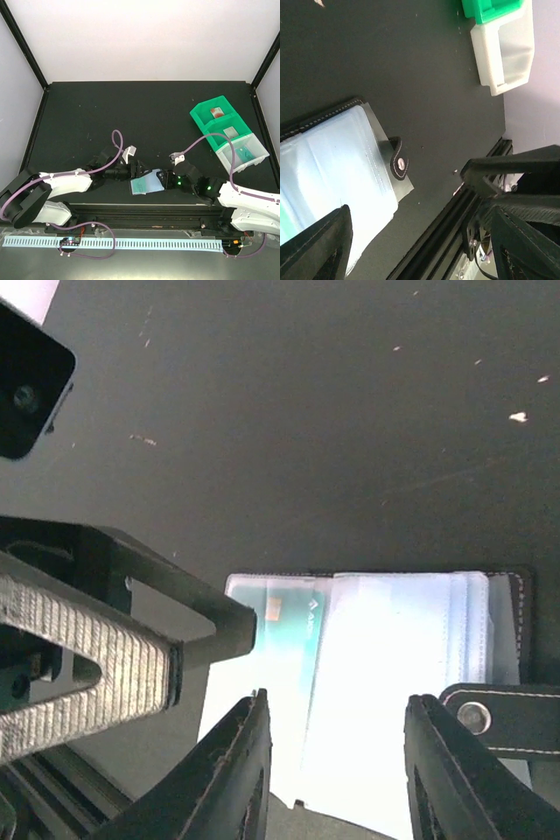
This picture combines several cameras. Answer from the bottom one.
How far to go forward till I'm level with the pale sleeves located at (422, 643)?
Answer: 6.9 centimetres
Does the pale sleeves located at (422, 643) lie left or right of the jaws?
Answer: right
